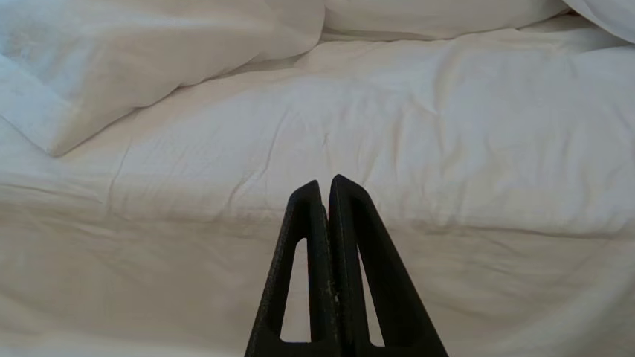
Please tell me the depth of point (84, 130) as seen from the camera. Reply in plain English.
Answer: Point (84, 130) has a depth from the camera of 42.7 cm.
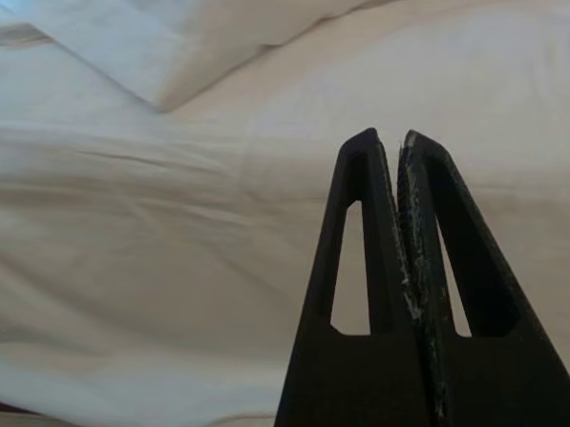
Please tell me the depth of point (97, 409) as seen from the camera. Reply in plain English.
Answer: Point (97, 409) has a depth from the camera of 53.8 cm.
